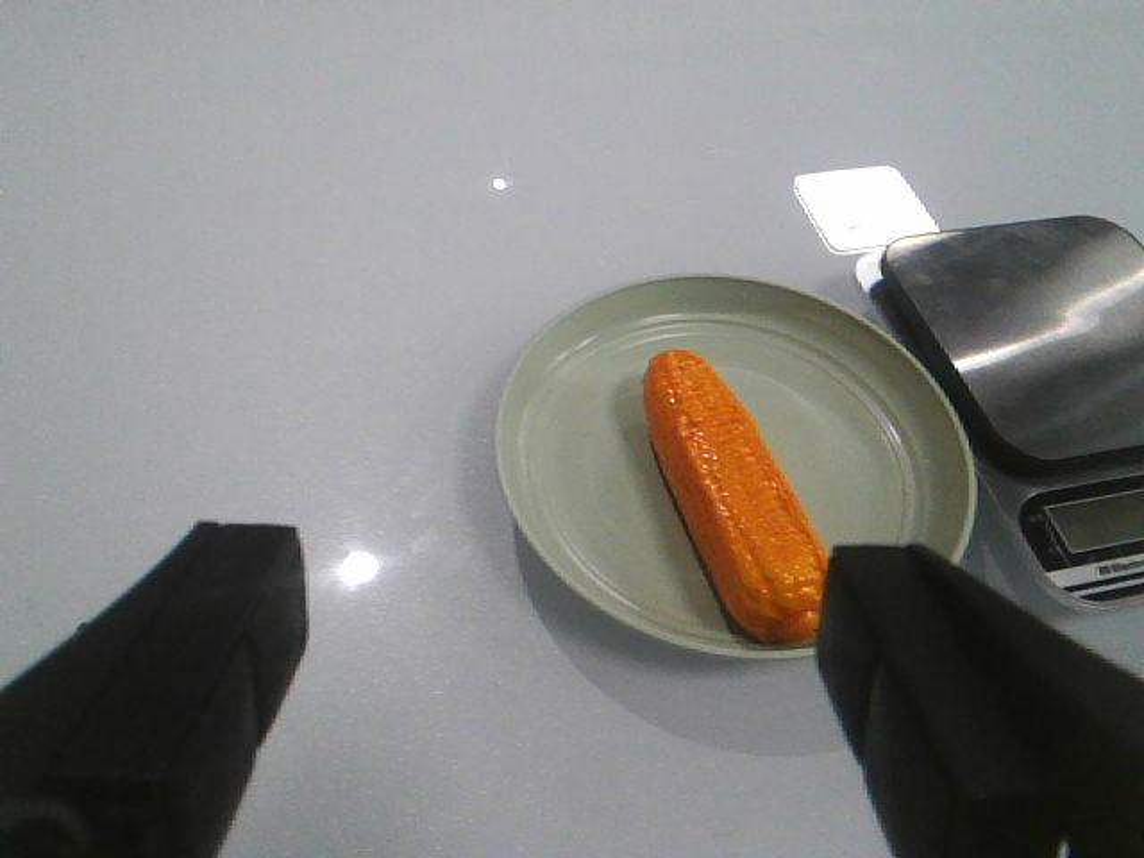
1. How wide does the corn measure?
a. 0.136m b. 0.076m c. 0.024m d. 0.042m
d
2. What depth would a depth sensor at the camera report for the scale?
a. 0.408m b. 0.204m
a
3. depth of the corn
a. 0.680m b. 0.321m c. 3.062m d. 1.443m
b
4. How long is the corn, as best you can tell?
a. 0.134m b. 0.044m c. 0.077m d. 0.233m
a
